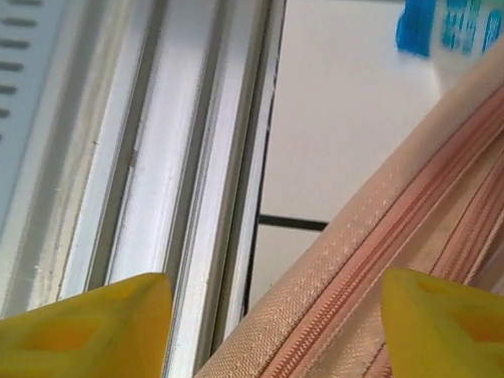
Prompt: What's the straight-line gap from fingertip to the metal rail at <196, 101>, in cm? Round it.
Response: 9

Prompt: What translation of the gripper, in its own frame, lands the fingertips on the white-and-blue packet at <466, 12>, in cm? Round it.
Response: right 8, up 5 and forward 10

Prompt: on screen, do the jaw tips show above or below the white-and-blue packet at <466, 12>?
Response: below

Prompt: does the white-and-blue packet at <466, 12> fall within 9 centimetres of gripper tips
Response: no

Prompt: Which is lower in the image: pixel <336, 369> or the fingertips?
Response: pixel <336, 369>

